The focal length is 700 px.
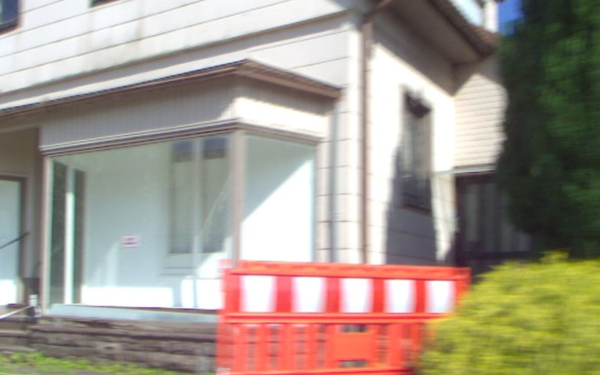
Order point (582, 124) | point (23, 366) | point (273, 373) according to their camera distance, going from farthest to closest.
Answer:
point (23, 366) > point (273, 373) > point (582, 124)

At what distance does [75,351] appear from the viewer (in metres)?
7.81

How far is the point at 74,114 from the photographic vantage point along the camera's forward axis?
27.5ft

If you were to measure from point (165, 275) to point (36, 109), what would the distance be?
2.44 meters

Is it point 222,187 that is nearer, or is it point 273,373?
point 273,373

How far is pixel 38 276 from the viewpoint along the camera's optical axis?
10.1 metres

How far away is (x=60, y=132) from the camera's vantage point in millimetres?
8480

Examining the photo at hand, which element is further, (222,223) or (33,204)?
(33,204)

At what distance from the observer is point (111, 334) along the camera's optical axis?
7542mm

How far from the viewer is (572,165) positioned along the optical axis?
602 centimetres

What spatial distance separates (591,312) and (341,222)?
12.0 ft

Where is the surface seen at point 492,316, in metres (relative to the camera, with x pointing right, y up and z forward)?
(1.29, -0.83, 4.67)

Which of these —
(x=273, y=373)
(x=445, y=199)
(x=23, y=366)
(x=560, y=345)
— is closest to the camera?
(x=560, y=345)

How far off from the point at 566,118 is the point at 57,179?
7.16m

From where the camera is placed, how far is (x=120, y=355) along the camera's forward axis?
7455 millimetres

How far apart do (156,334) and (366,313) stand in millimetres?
2862

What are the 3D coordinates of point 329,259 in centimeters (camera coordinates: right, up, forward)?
(31, -75, 756)

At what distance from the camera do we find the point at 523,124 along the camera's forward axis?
6.59 meters

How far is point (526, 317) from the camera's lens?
173 inches

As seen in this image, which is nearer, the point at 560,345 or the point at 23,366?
the point at 560,345

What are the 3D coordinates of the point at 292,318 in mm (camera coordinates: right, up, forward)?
(-53, -968, 5322)

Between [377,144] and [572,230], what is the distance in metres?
2.77

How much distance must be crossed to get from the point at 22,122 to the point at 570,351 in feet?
23.5
